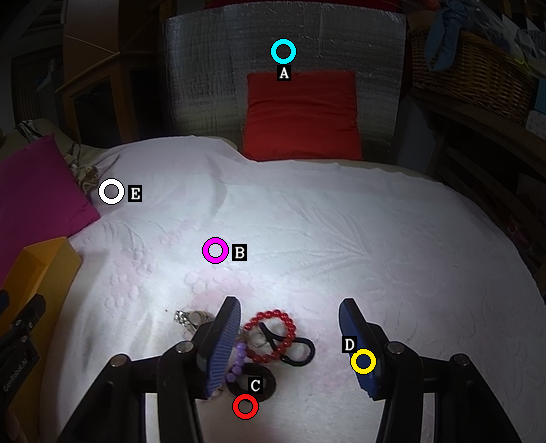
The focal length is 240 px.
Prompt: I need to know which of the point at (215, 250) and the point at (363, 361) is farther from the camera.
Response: point at (215, 250)

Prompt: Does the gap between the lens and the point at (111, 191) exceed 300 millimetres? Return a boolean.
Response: true

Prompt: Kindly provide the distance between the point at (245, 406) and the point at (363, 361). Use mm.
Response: 162

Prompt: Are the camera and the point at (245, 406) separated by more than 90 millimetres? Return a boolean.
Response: true

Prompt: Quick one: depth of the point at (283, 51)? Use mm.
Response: 729

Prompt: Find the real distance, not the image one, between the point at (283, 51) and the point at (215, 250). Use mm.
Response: 807

